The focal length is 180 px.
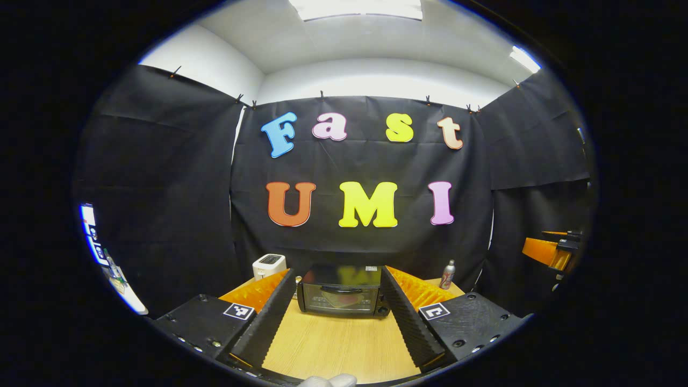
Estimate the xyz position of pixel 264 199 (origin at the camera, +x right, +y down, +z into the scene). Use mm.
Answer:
(-472, 15, 951)

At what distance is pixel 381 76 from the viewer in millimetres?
1055

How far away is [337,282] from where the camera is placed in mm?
495

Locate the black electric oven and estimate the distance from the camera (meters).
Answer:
[341,291], 0.462 meters

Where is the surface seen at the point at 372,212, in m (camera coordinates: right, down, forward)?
(0.163, 0.091, 0.932)

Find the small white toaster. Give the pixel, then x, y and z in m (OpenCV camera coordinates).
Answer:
[269,265], at (-0.326, 0.338, 0.652)

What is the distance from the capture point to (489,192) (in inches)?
31.51

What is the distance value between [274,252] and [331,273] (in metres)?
0.498

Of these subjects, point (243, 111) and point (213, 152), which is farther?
point (243, 111)

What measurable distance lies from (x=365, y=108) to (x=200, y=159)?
3.499ft

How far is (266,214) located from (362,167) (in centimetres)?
63.9

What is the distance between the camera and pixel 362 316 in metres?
0.484

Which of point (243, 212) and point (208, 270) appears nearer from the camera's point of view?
point (208, 270)

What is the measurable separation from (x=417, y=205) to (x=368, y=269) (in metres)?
0.512

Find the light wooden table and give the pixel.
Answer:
(338,343)

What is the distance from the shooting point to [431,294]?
86 millimetres

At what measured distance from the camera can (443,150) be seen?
0.897 m

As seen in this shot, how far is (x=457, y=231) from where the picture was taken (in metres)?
0.845

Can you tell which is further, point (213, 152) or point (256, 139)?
point (256, 139)

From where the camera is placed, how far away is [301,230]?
3.061 ft

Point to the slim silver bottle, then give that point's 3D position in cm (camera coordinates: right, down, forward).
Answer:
[447, 274], at (47.0, 39.4, 59.7)
